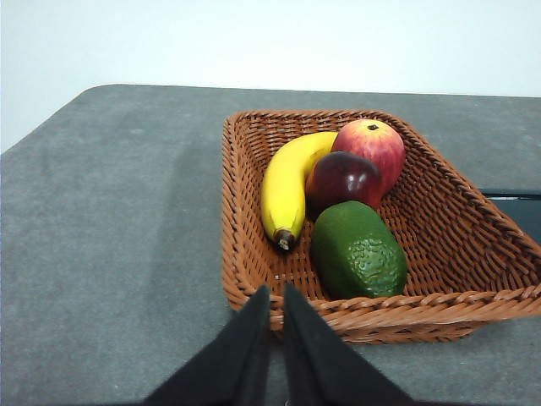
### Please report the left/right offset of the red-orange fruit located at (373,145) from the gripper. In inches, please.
3.4 inches right

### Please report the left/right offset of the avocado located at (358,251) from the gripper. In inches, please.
2.0 inches right

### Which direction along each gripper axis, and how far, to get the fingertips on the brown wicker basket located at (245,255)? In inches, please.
0.8 inches left, then 1.5 inches down, then 4.0 inches forward

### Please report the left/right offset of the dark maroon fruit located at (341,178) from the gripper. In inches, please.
2.0 inches right

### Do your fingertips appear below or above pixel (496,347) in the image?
above

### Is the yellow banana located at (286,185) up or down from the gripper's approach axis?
down

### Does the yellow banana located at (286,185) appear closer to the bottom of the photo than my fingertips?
no

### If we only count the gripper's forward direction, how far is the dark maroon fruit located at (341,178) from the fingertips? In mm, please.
~190 millimetres

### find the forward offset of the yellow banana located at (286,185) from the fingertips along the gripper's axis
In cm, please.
~19.8 centimetres

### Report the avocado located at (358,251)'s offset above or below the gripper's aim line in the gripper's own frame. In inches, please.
1.6 inches down

